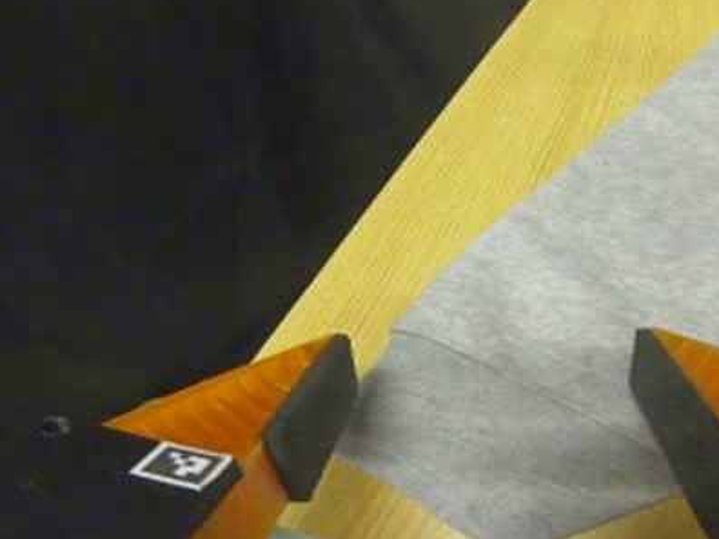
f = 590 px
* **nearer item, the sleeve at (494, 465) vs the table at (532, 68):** The sleeve
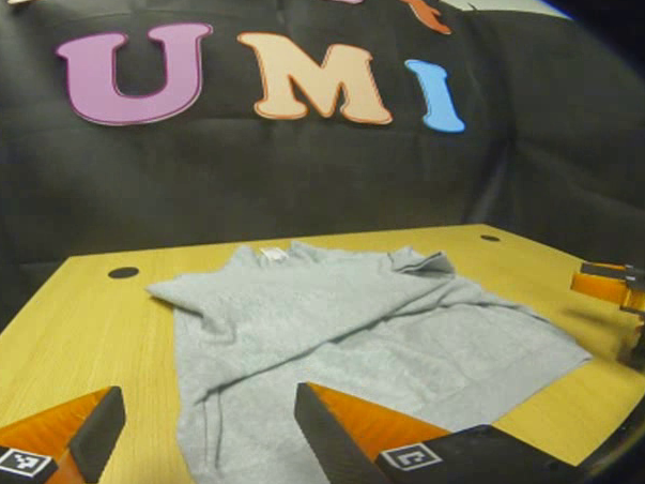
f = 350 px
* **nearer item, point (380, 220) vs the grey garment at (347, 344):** The grey garment at (347, 344)
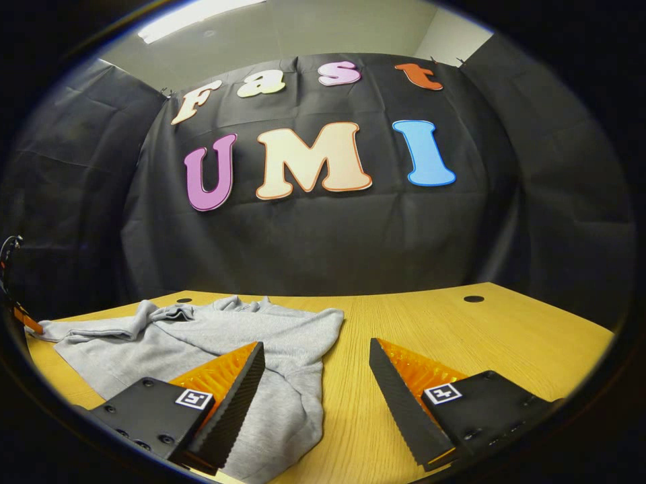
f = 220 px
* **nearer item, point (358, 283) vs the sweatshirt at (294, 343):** The sweatshirt at (294, 343)
